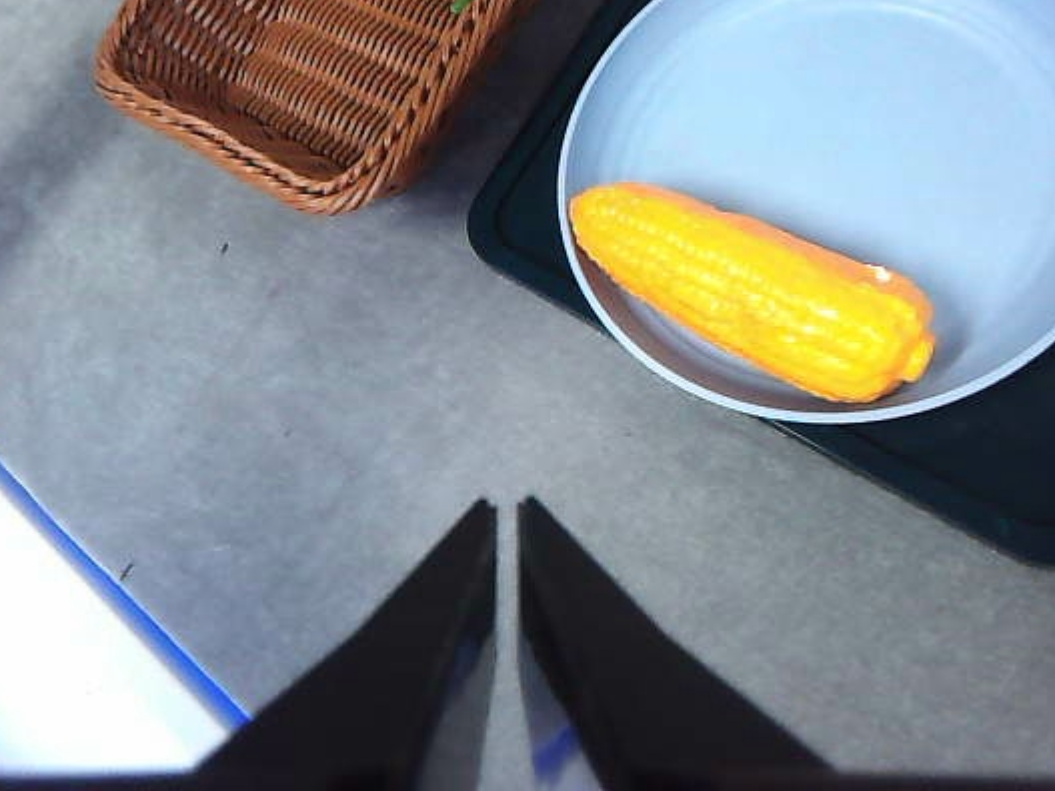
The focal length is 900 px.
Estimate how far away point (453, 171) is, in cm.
42.0
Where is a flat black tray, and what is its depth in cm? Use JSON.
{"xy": [1047, 471], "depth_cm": 28.9}
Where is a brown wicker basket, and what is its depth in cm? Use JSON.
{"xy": [329, 53], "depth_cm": 45.7}
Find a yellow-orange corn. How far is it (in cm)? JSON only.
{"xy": [751, 287], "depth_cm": 30.1}
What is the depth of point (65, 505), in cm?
43.2
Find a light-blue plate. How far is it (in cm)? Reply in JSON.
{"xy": [887, 93], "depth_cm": 35.1}
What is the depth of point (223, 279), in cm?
44.7
